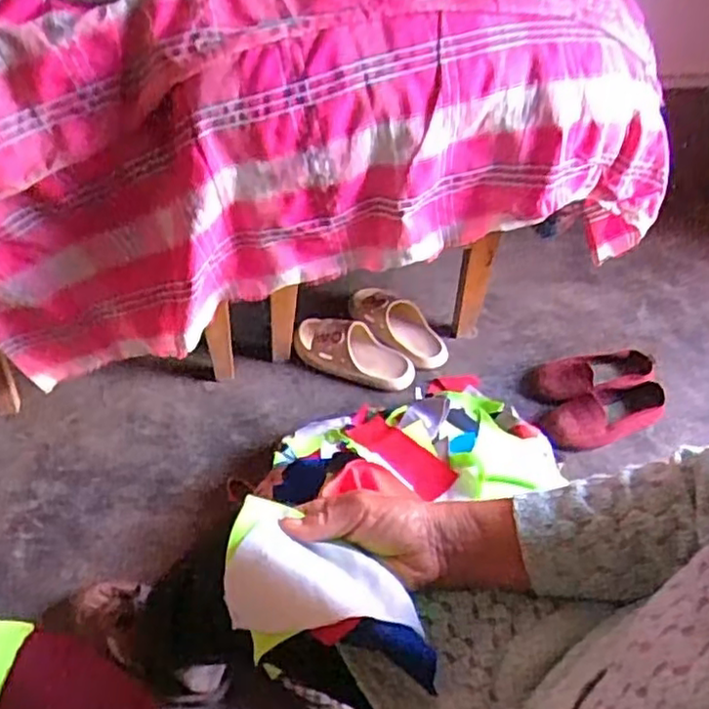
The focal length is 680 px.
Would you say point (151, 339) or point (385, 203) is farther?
point (151, 339)

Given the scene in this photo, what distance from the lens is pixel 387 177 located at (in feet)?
2.69

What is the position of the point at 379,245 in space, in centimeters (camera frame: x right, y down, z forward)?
(3.2, -14.1, 88.5)

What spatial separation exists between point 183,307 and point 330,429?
10.88 inches

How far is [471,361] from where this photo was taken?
48.22 inches

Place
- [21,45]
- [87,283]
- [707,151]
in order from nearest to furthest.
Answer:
1. [21,45]
2. [87,283]
3. [707,151]

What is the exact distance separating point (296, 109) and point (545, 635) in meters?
0.58

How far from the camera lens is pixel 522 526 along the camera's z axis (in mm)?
464

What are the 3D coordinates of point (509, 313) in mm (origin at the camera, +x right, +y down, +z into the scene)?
(303, -79, 1336)

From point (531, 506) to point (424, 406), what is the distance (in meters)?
0.57

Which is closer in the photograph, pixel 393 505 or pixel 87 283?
pixel 393 505

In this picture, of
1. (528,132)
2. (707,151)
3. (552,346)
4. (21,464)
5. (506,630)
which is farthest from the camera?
(707,151)

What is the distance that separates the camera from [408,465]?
0.92m

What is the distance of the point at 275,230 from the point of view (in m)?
0.86

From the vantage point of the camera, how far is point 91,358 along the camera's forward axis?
3.295ft

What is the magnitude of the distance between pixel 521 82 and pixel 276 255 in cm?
36.3

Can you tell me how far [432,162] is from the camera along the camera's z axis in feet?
2.70

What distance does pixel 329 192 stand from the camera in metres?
0.83

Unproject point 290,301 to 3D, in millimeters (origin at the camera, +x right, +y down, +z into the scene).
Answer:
(-106, -88, 1129)

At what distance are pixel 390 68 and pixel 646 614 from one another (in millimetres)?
628

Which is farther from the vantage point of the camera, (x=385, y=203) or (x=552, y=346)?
(x=552, y=346)

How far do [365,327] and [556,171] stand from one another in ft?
1.45

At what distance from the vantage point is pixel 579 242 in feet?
5.04
